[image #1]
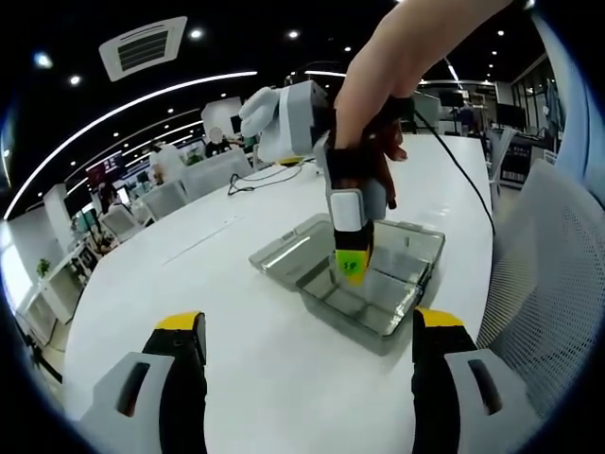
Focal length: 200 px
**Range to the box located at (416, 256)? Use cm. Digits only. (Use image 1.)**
25.0

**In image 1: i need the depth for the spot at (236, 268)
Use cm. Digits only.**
33.1

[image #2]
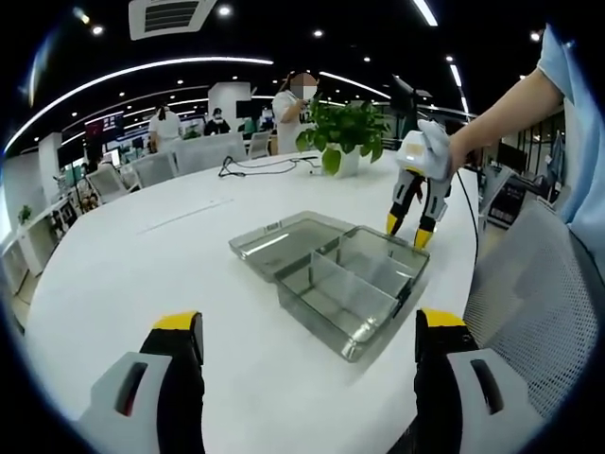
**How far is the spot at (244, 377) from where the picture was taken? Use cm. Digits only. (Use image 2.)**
13.5

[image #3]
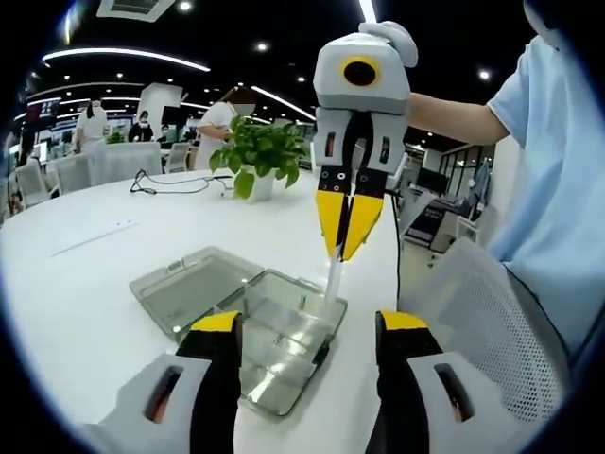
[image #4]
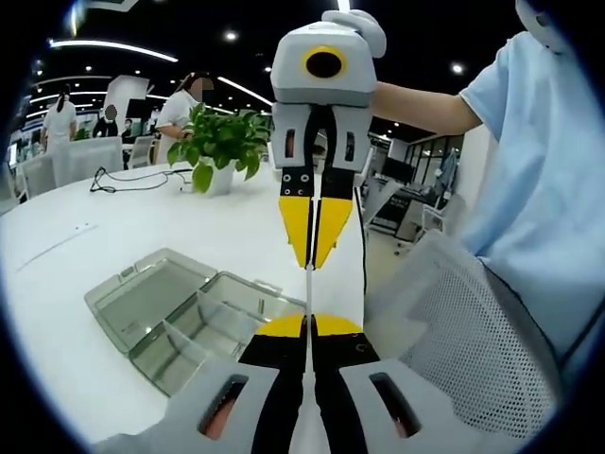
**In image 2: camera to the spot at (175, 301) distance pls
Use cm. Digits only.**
20.6

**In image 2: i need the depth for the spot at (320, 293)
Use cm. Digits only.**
23.2

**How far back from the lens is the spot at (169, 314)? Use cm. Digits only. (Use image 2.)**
18.5

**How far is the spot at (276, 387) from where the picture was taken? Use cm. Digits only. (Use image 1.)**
14.1

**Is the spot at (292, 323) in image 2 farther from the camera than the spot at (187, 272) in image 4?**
no

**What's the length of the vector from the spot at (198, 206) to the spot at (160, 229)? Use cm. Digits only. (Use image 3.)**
18.5

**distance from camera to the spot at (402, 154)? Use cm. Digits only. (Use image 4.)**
519.3

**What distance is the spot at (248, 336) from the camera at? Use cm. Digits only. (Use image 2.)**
17.6

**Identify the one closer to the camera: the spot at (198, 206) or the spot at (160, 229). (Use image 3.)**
spot at (160, 229)

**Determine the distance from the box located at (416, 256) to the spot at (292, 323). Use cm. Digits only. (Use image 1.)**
18.8

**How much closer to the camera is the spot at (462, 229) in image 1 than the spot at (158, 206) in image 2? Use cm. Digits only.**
23.9

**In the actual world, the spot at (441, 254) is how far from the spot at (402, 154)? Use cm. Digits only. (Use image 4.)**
602.2

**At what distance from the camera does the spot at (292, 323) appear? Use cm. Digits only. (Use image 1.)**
21.1

